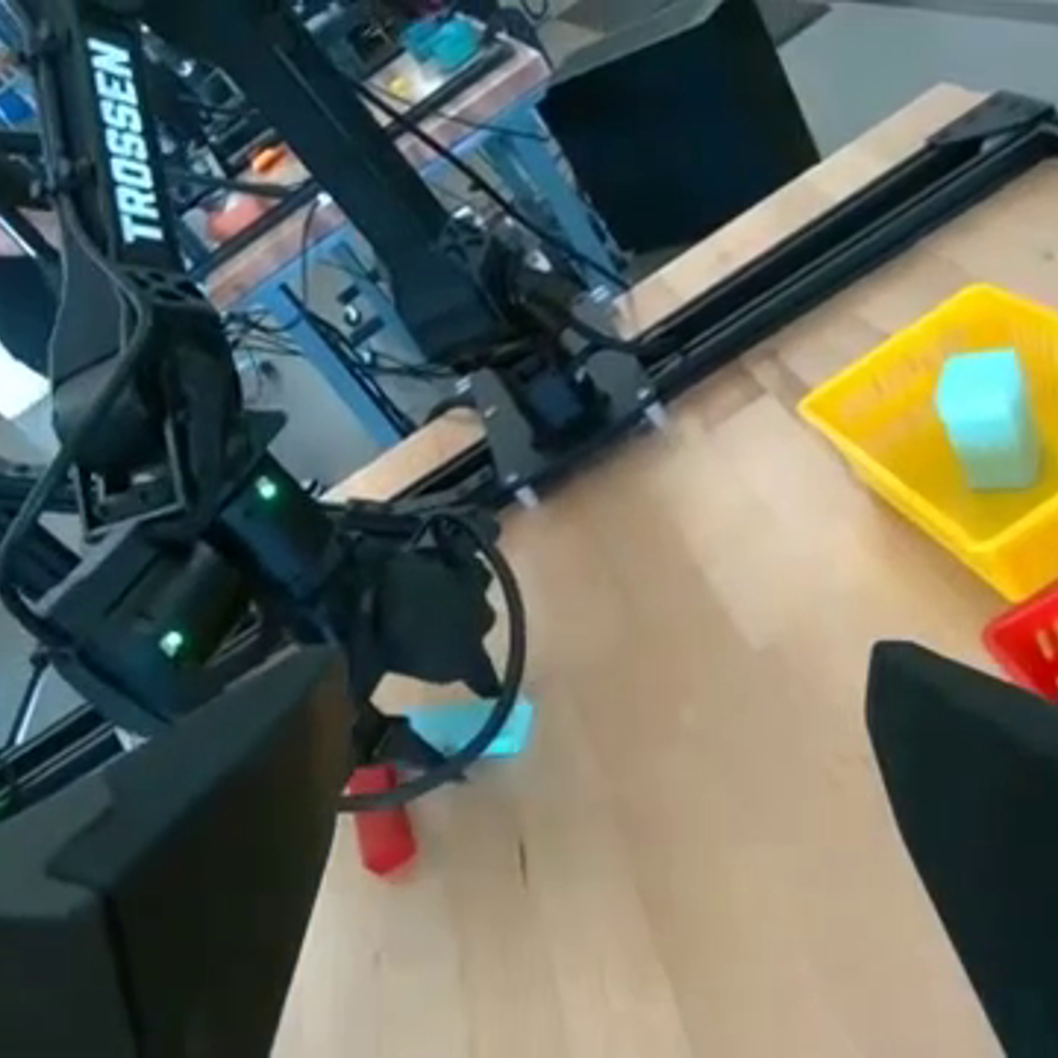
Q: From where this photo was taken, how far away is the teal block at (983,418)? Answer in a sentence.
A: The range from the camera to the teal block at (983,418) is 42.0 centimeters.
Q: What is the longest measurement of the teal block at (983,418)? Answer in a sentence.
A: The object referred to as the teal block at (983,418) is roughly 6.7 centimeters long.
